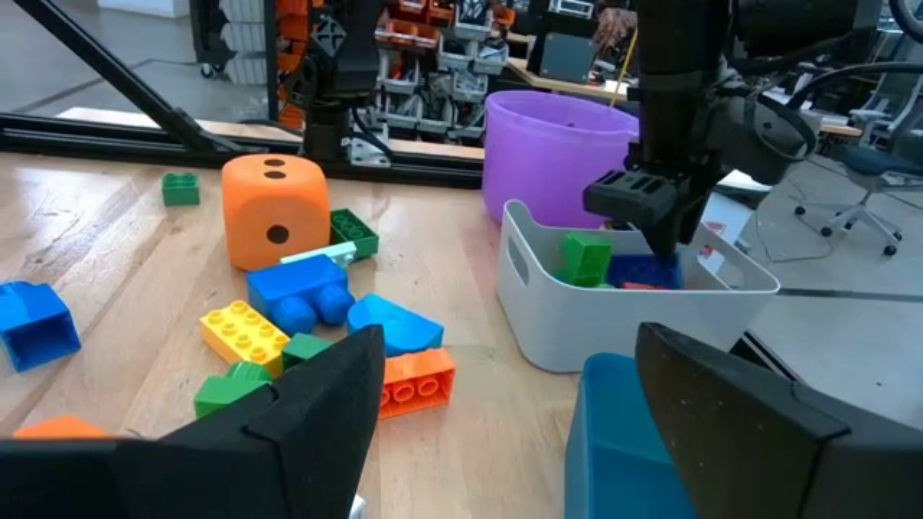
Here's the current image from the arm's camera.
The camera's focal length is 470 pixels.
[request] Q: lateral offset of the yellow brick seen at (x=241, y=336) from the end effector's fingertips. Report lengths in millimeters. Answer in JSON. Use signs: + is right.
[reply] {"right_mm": -154}
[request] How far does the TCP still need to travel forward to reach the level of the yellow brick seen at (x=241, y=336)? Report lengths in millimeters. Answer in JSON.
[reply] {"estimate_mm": 168}
